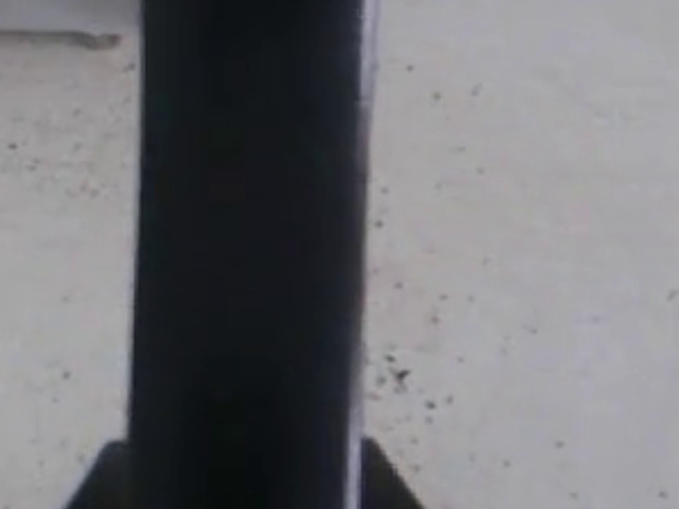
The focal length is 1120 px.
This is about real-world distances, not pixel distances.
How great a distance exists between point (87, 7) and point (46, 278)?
38 mm

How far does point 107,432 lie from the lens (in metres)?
0.152

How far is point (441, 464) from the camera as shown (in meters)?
0.152

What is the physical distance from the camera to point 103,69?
0.501 ft

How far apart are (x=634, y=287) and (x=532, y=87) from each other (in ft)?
0.098

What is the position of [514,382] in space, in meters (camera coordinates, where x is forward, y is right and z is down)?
(0.153, 0.023, 0.017)

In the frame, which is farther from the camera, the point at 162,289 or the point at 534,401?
the point at 534,401

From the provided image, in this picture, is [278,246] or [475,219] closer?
[278,246]

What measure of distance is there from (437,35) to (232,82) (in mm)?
84

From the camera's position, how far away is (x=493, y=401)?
0.153 meters

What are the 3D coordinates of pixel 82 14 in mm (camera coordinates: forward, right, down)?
(141, -33, -31)

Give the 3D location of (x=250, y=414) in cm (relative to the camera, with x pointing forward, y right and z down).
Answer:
(7.5, -0.6, 1.1)

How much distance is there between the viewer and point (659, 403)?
0.153 metres

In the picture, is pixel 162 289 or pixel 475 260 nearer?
pixel 162 289

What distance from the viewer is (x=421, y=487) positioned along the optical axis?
15.2 centimetres

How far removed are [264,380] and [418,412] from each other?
8.1 centimetres

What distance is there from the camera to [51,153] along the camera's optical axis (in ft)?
0.500

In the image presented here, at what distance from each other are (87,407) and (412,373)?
0.146 ft

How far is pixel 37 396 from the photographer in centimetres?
15.2

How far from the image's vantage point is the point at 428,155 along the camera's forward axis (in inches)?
6.03
